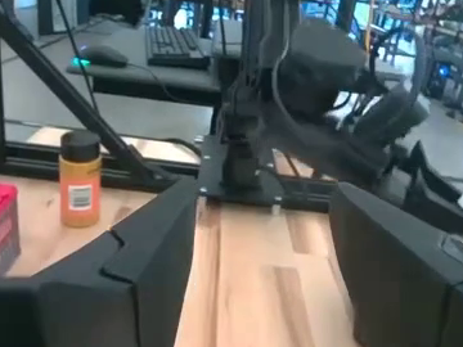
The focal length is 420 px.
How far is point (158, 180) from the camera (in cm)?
59.9
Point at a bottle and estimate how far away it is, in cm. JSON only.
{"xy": [79, 160], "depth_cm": 47.9}
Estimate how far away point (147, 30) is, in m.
1.347
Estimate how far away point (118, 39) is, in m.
1.218
